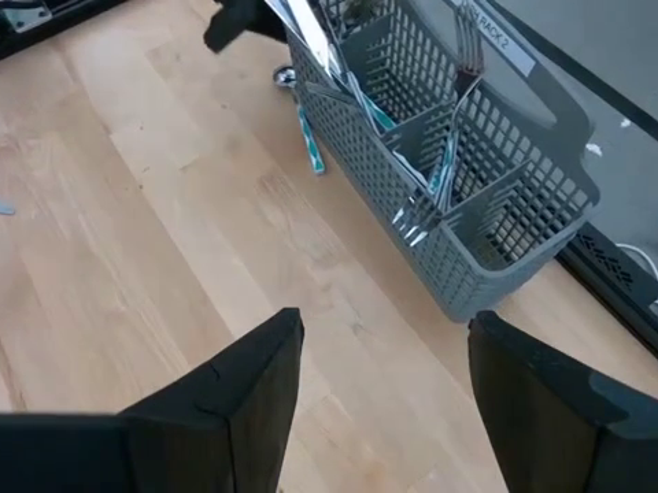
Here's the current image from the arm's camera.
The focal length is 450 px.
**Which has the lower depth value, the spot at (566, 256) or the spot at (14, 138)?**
The spot at (566, 256), by the look of it.

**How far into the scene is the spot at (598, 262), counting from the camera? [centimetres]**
I'd estimate 40.8 centimeters.

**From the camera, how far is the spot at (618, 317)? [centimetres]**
Roughly 39.8 centimeters from the viewpoint.

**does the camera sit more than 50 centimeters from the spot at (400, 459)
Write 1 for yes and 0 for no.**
0

